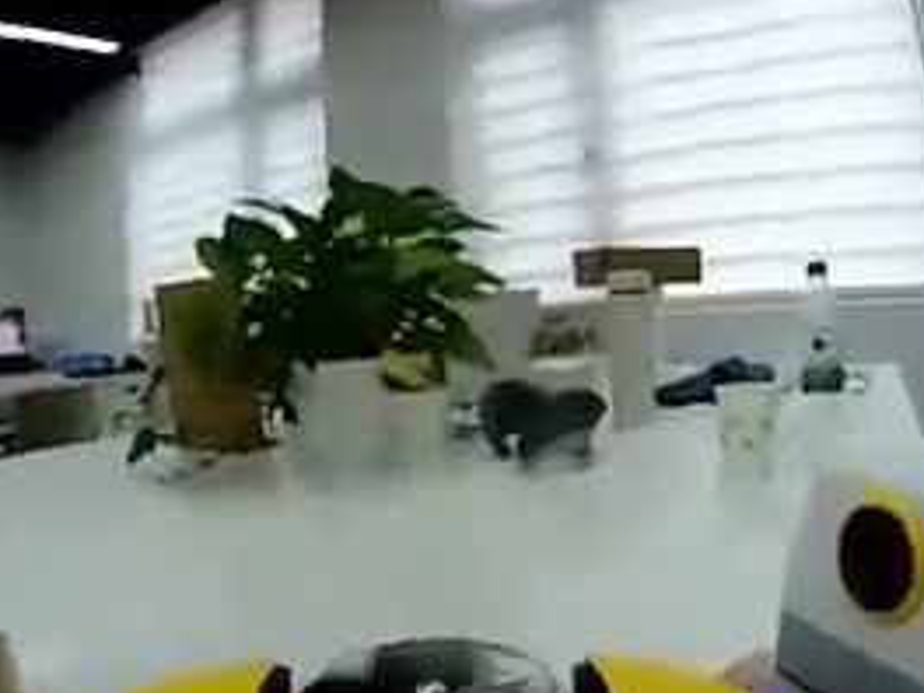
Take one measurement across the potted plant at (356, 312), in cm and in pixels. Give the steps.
Actual size ≈ 29.8 cm
Edges: (247, 359), (475, 262)
Apparent size = sqrt((475 - 247)^2 + (359 - 262)^2) = 248 px
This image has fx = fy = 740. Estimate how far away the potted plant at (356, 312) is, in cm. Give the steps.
Depth = focal length * actual size / apparent size = 740 * 29.8 / 248 = 88.9 cm
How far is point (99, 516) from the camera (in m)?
0.673
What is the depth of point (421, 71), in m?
2.786
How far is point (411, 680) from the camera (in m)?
0.108
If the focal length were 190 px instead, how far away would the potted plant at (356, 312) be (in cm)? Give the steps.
Depth = focal length * actual size / apparent size = 190 * 29.8 / 248 = 22.8 cm
